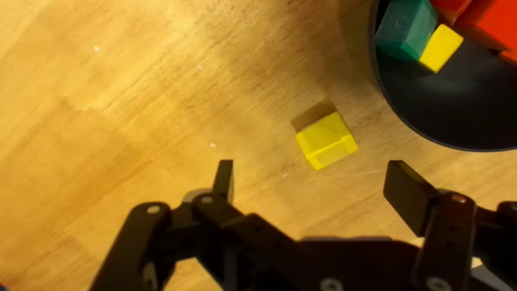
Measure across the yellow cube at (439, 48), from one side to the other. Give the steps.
True span ≈ 2.1 cm
Edges: (428, 40), (450, 56)
Apparent span = √((450 − 428)² + (56 − 40)²) = 27 px
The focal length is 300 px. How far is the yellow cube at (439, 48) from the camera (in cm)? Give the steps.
Depth = focal length × true span ÷ apparent span = 300 × 2.1 ÷ 27 = 23.3 cm
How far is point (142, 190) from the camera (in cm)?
31.2
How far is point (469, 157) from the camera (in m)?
0.275
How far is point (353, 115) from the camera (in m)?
0.264
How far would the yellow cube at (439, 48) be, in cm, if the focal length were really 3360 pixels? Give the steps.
Depth = focal length × true span ÷ apparent span = 3360 × 2.1 ÷ 27 = 261.3 cm
